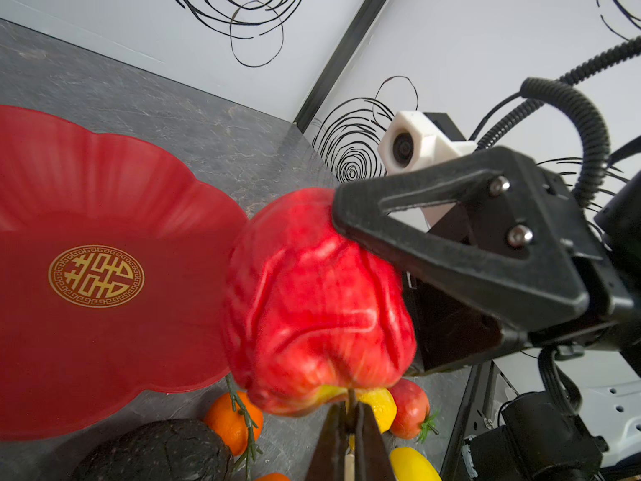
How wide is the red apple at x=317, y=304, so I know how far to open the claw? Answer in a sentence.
The real-world width of the red apple at x=317, y=304 is close to 5.6 centimeters.
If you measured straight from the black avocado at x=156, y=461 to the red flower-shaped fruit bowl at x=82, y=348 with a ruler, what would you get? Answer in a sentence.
The distance separating the black avocado at x=156, y=461 and the red flower-shaped fruit bowl at x=82, y=348 is roughly 10.7 centimeters.
